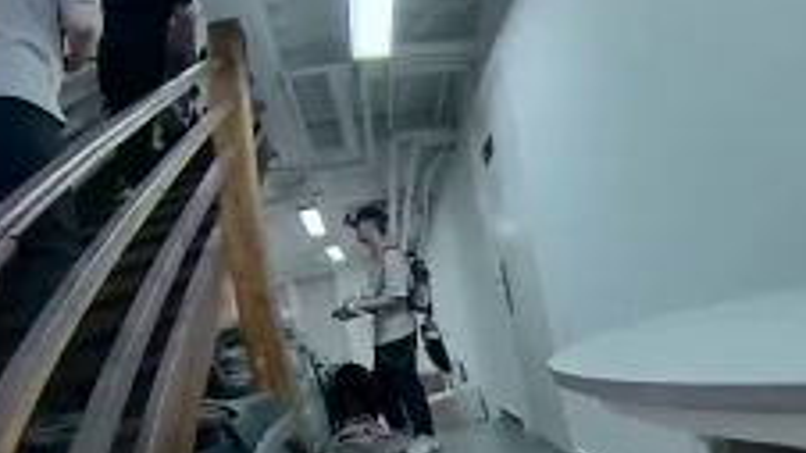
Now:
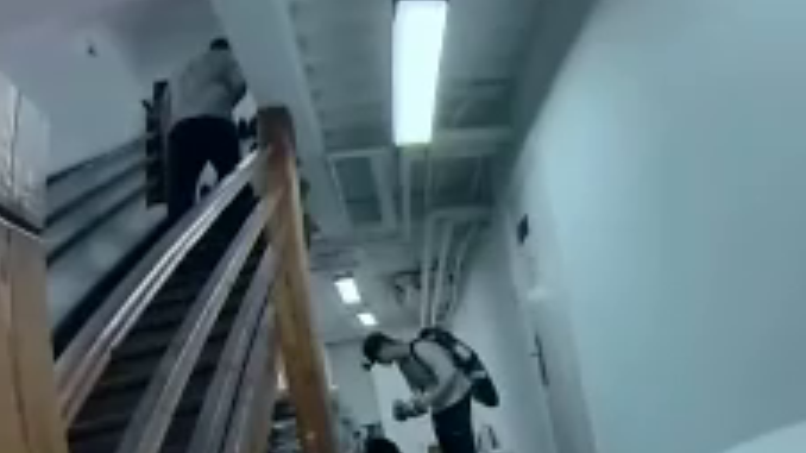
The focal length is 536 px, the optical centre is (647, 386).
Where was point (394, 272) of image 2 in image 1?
[359, 204]
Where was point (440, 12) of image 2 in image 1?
out of view
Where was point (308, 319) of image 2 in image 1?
[260, 241]
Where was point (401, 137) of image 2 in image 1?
[359, 50]
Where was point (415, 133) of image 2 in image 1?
[373, 46]
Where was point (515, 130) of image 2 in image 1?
[480, 43]
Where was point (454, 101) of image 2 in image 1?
[417, 14]
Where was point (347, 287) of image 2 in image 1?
[312, 218]
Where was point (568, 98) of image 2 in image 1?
[534, 5]
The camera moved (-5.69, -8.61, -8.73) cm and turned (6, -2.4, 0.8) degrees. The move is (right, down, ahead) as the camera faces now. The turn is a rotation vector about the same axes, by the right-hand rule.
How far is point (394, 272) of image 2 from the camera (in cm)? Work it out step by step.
Same point in image 1: (359, 204)
Lens distortion: too large to triangulate
Depth by eye: about 419.8 cm
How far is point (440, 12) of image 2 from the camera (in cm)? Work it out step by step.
Same point in image 1: out of view, so can't triangulate
Depth by eye: about 166.1 cm
